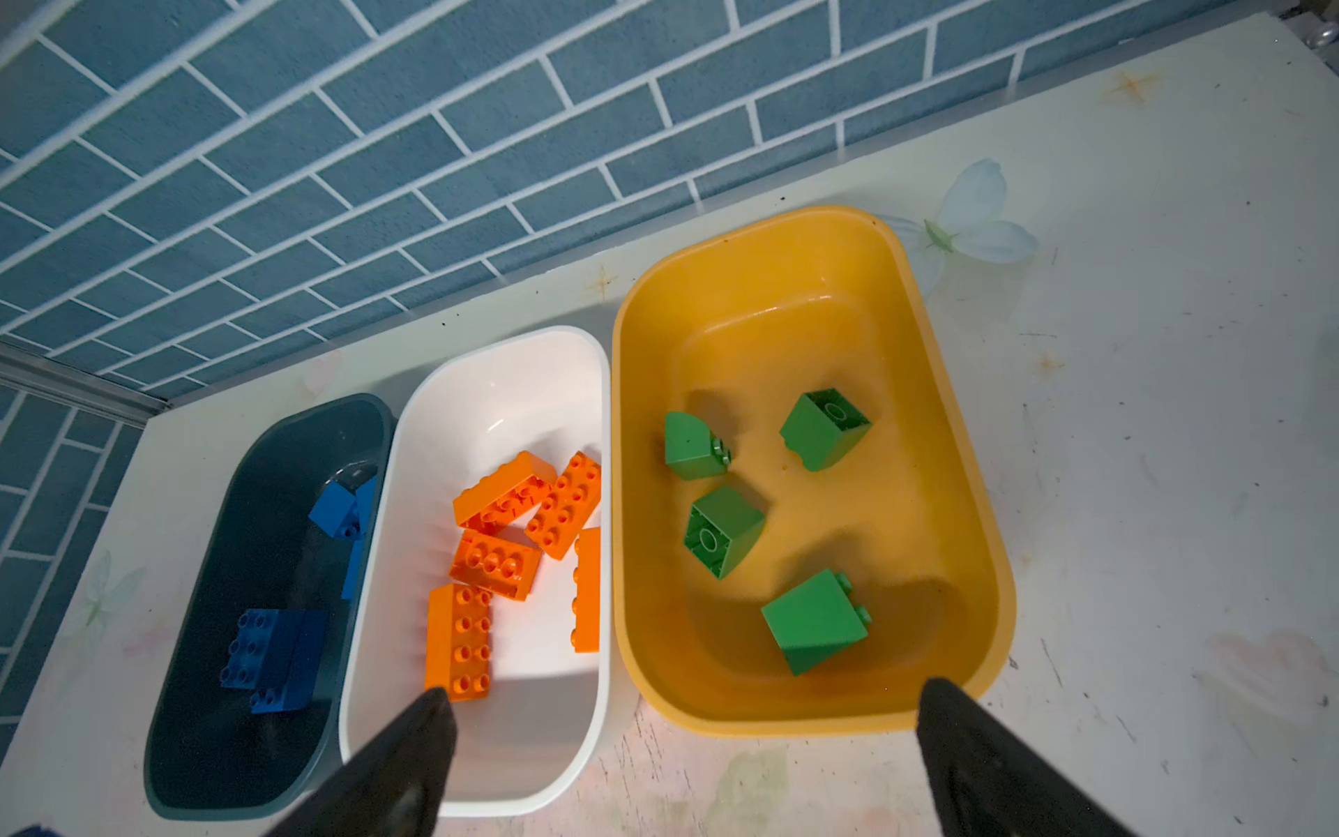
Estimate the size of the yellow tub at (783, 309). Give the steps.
True size ≈ 24.6 cm
Opposite edges: (699, 245), (855, 733)
Size in pixels = sqrt((855 - 699)^2 + (733 - 245)^2) = 512 px
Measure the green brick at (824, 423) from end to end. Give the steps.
True size ≈ 4.3 cm
Opposite edges: (796, 452), (847, 400)
Size in pixels = sqrt((847 - 796)^2 + (452 - 400)^2) = 73 px
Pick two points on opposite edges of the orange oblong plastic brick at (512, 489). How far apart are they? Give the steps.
True size ≈ 7.2 cm
Opposite edges: (461, 525), (549, 464)
Size in pixels = sqrt((549 - 461)^2 + (525 - 464)^2) = 107 px
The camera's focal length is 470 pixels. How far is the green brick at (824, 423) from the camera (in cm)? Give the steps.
Depth = focal length * true size / size in pixels = 470 * 4.3 / 73 = 27.7 cm
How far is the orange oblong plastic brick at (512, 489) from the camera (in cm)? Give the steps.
Depth = focal length * true size / size in pixels = 470 * 7.2 / 107 = 31.6 cm
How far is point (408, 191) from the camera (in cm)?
39.7
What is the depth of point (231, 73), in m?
0.313
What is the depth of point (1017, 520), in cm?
23.7
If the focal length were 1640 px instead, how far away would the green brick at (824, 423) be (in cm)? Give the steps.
Depth = focal length * true size / size in pixels = 1640 * 4.3 / 73 = 96.6 cm
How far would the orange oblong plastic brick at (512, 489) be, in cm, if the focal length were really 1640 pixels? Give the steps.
Depth = focal length * true size / size in pixels = 1640 * 7.2 / 107 = 110.4 cm
